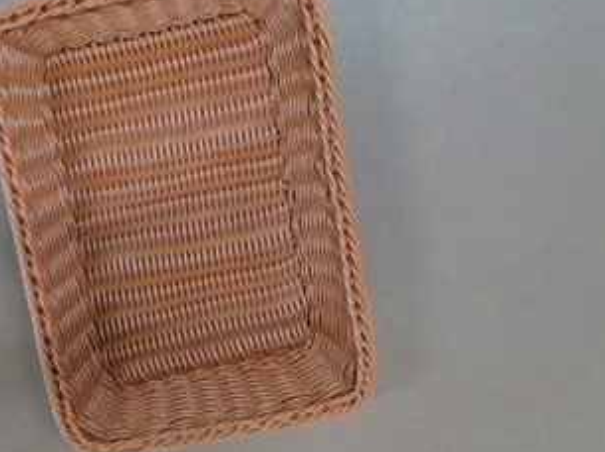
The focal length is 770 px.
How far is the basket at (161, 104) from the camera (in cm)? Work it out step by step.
True size ≈ 24.2 cm
Opposite edges: (16, 242), (346, 174)
Apparent size = sqrt((346 - 16)^2 + (242 - 174)^2) = 337 px
Distance from the camera = focal length * true size / apparent size = 770 * 24.2 / 337 = 55.3 cm
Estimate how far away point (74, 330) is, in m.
0.600
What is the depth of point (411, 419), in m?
0.638
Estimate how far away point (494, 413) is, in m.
0.636
